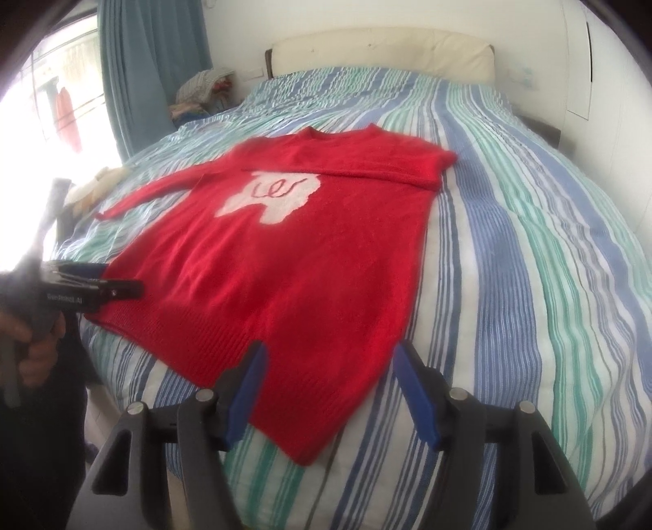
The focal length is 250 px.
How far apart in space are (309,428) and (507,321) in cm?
14.8

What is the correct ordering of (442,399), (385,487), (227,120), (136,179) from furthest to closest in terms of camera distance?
(227,120)
(136,179)
(385,487)
(442,399)

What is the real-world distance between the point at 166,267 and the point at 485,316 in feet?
0.936

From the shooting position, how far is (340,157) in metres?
0.343

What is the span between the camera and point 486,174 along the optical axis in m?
0.289

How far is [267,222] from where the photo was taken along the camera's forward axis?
0.763 ft

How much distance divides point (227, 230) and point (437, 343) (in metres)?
0.214

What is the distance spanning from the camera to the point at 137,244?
261 mm

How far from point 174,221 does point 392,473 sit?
351 millimetres

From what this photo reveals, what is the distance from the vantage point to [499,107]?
78.7 cm

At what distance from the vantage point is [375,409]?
123mm

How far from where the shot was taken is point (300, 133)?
0.442 metres

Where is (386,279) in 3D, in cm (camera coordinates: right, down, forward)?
(4.1, 0.0, 17.4)

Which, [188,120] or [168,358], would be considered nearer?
[168,358]

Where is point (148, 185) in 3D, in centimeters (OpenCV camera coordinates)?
(-40.2, -20.9, 42.7)

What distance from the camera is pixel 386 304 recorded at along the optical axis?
160 millimetres

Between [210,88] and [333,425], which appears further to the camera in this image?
[210,88]
